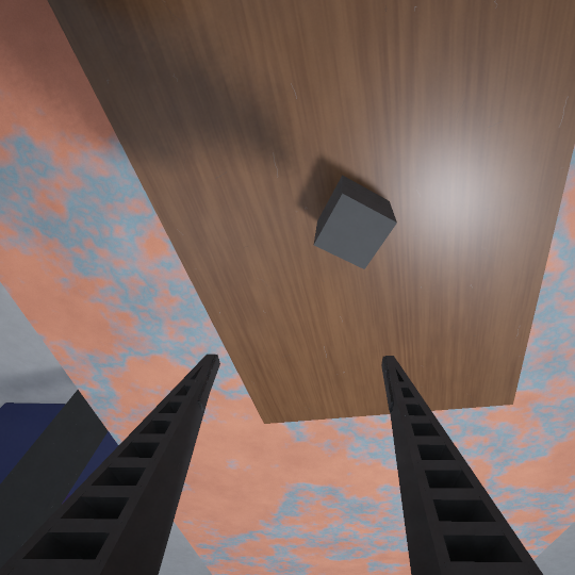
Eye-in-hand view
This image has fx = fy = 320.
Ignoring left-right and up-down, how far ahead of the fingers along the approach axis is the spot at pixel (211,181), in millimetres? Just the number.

128

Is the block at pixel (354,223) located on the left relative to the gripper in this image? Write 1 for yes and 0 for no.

0

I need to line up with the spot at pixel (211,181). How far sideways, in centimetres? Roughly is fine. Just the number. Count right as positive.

-7

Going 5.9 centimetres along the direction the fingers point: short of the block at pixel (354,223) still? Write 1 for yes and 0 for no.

1

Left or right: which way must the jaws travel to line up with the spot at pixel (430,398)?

right

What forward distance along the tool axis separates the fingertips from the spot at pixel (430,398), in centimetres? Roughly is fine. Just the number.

12

